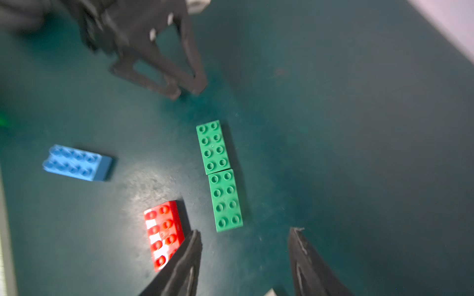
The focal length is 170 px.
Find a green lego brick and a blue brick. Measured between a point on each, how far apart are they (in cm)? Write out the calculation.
Green lego brick: pixel (226, 206), depth: about 21.1 cm
Blue brick: pixel (73, 162), depth: about 22.1 cm
Offset across the image: about 21.1 cm
Depth offset = 22.1 - 21.1 = 1.0 cm
Straight-line distance = sqrt(offset across the image^2 + depth offset^2) = sqrt(21.1^2 + 1.0^2) = 21.1 cm
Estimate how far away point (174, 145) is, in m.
0.251
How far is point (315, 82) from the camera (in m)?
0.281
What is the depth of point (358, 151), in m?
0.252
